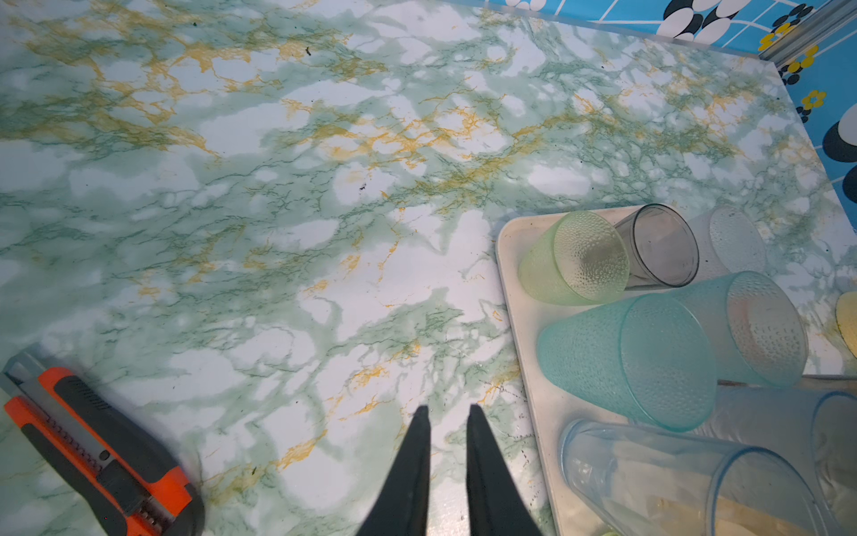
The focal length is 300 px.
range to the tray located at [514, 259] from gripper tips: 23cm.
jaw tips to the orange utility knife located at [93, 445] forward along the tool axis: 6cm.
the orange utility knife located at [93, 445] sideways distance from gripper: Left: 22cm.
